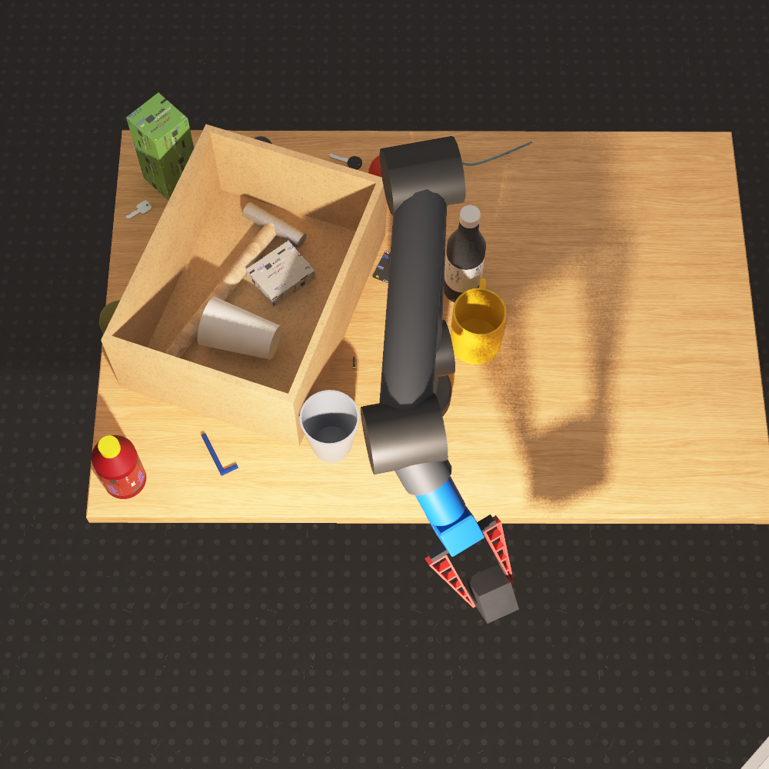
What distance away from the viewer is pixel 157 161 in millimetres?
2198

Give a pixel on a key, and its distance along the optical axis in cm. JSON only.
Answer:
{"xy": [141, 209], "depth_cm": 229.4}

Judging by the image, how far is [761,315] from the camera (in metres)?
3.047

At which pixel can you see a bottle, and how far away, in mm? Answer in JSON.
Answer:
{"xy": [464, 255], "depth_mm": 2092}

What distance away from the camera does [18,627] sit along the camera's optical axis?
275.6cm

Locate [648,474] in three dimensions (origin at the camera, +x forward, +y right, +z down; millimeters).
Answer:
(2110, 404, 137)

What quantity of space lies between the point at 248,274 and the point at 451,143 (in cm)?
68.2

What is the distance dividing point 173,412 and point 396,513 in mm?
384

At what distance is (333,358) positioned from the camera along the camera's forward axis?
7.125 feet

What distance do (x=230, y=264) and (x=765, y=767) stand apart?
49.34 inches

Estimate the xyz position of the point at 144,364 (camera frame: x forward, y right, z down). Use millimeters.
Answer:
(2039, -354, -29)

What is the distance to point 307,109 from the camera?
3266 mm

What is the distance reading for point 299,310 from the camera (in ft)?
7.280

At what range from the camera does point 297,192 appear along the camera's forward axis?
7.327 feet

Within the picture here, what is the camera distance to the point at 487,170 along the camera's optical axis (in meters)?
2.332

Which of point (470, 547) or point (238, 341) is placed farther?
point (470, 547)

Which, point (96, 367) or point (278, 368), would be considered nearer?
point (278, 368)

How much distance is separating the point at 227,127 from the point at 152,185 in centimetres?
97.0

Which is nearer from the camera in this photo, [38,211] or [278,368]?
[278,368]
